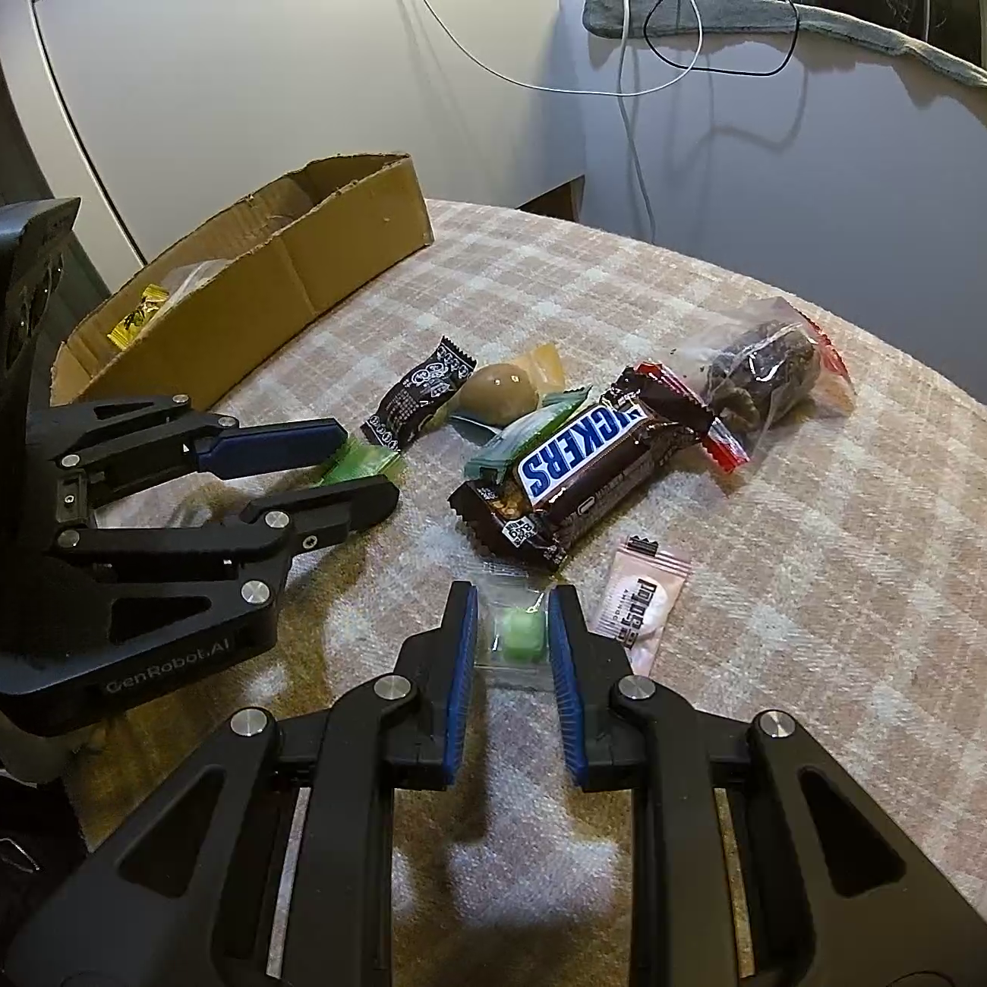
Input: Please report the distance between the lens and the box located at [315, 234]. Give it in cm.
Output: 21.3 centimeters
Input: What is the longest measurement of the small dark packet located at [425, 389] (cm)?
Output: 5.0 centimeters
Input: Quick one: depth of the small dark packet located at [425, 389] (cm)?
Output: 17.4 centimeters
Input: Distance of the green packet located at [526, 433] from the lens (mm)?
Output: 147 millimeters
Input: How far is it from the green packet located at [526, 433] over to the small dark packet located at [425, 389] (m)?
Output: 0.050 meters
